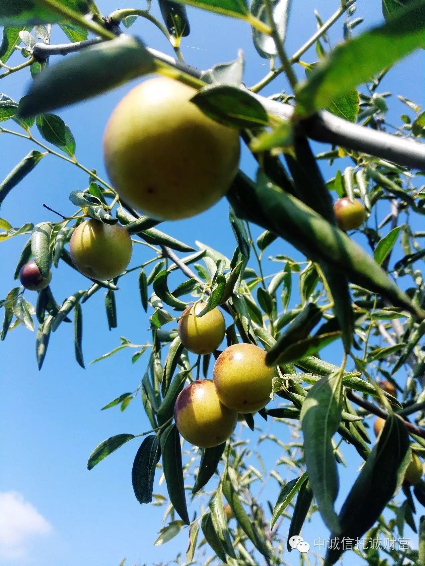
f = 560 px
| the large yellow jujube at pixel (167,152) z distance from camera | 5.5 inches. |
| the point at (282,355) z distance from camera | 6.4 inches. |
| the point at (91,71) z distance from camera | 4.6 inches. |
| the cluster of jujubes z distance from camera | 10.6 inches. |
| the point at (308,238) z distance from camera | 4.9 inches. |
